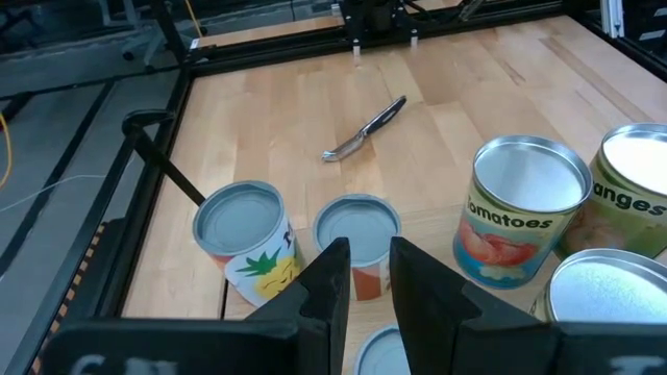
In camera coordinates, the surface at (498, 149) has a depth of 23.3 cm.
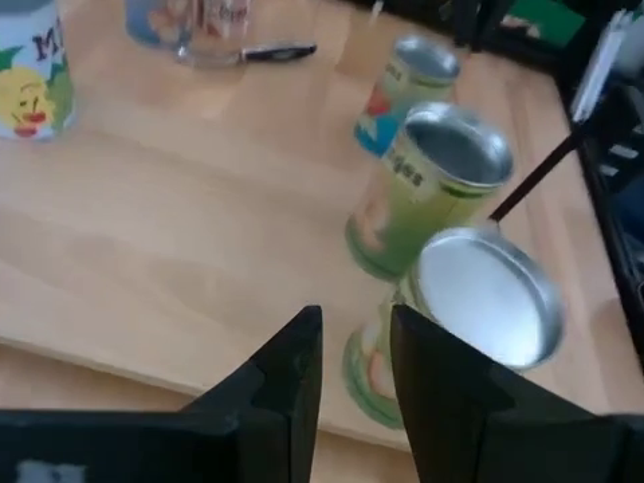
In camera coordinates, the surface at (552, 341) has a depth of 16.9 cm.
